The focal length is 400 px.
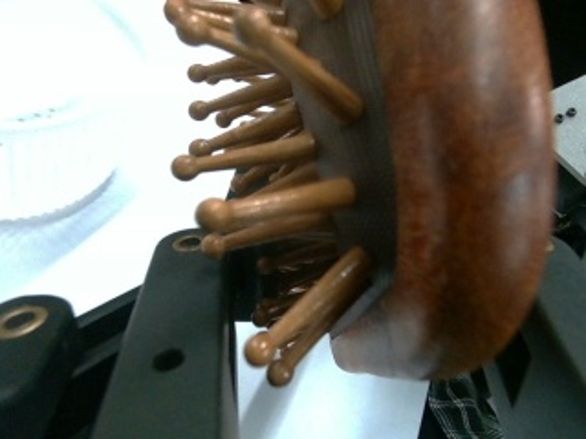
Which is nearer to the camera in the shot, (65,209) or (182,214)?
(65,209)

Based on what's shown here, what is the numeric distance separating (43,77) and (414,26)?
35.0cm

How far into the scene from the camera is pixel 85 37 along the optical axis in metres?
0.36

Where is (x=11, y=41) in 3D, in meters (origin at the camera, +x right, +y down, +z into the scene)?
(-0.217, -0.139, 0.319)

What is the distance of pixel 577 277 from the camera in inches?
2.78

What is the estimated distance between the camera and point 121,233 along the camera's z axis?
27.8 centimetres

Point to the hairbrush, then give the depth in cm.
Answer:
[449,183], 4.8 cm

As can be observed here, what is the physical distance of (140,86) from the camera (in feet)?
1.19

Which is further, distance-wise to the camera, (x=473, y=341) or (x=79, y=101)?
(x=79, y=101)

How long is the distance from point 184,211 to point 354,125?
26.8 centimetres

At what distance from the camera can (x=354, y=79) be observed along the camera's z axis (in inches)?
2.33

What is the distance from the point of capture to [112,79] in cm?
35.0

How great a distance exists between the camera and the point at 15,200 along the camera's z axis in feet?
0.80

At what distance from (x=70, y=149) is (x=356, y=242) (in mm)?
281

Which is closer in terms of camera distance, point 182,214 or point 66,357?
point 66,357

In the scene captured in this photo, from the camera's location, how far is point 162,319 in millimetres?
67

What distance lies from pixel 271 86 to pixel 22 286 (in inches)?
8.61

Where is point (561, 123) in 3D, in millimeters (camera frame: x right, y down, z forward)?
(138, -49, 196)
